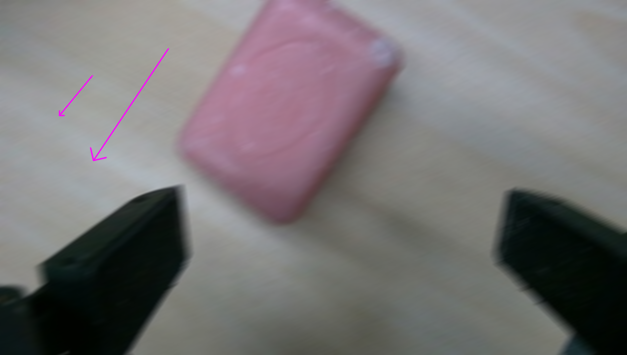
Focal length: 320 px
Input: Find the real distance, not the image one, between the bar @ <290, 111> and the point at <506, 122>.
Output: 8.9 cm
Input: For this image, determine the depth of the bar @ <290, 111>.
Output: 10.8 cm
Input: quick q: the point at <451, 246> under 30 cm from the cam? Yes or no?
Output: yes
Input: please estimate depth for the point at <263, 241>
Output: 14.1 cm
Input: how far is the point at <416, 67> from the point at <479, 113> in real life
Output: 3.2 cm
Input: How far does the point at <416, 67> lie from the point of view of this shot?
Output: 13.3 cm
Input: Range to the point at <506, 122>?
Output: 13.0 cm
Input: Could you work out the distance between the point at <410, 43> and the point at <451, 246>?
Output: 8.6 cm
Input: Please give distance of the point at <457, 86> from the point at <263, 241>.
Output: 10.5 cm
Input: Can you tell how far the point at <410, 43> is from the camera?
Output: 13.3 cm
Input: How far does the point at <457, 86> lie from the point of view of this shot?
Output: 13.2 cm
